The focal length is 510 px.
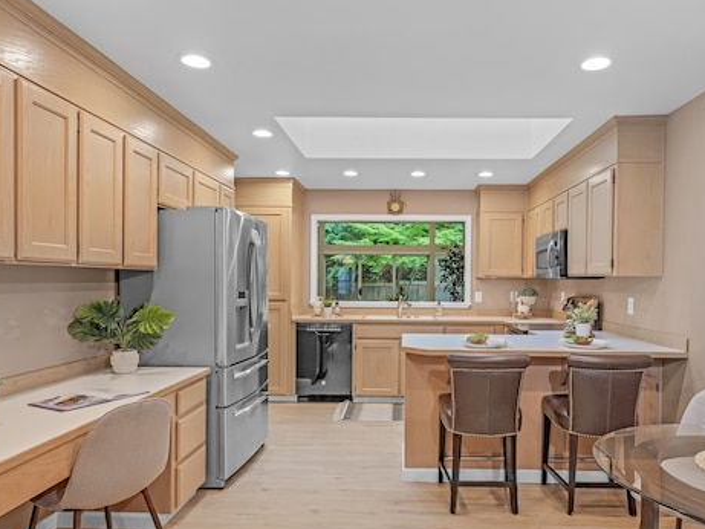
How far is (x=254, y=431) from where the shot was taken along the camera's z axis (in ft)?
12.2

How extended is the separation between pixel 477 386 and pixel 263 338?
1.76 metres

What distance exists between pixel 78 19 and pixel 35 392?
171 centimetres

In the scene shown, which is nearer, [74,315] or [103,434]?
[103,434]

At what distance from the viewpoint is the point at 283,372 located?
18.3ft

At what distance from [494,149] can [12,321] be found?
12.5 ft

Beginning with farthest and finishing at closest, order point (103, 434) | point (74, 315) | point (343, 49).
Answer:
point (74, 315), point (343, 49), point (103, 434)

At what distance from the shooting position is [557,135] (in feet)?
12.3

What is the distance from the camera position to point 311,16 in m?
2.23

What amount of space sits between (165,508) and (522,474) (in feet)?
7.27

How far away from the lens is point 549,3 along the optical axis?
203 cm

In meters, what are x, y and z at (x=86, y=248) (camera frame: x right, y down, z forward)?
(-1.29, -0.07, 2.64)

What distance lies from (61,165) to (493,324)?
13.8 ft

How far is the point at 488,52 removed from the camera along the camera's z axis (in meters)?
2.47

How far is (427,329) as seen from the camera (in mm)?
5466

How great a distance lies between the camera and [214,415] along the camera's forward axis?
10.7 feet

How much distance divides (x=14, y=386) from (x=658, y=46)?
3418 mm

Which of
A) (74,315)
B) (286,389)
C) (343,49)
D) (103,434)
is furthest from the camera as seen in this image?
(286,389)

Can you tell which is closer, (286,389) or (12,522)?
(12,522)

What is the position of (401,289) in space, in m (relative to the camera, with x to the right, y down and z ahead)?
(0.62, 0.32, 6.35)

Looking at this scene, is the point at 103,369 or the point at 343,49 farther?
the point at 103,369

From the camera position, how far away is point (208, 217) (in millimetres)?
3334

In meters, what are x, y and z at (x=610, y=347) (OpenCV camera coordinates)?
(1.67, 0.54, 3.14)
